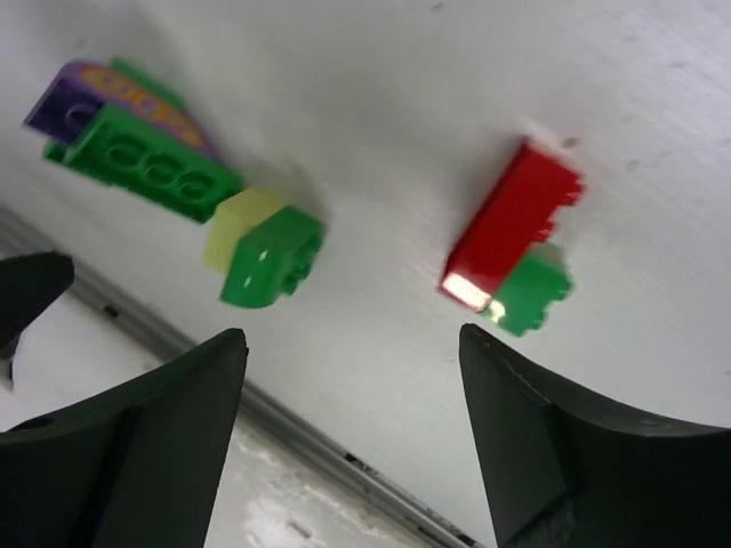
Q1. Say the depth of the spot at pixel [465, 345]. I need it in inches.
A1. 5.5

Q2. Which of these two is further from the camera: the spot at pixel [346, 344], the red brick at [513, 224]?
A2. spot at pixel [346, 344]

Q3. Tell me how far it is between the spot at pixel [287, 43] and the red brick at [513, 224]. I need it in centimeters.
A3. 11.6

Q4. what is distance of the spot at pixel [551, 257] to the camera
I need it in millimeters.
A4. 171

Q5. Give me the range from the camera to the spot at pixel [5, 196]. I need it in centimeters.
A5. 25.8

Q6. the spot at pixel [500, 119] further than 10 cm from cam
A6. yes

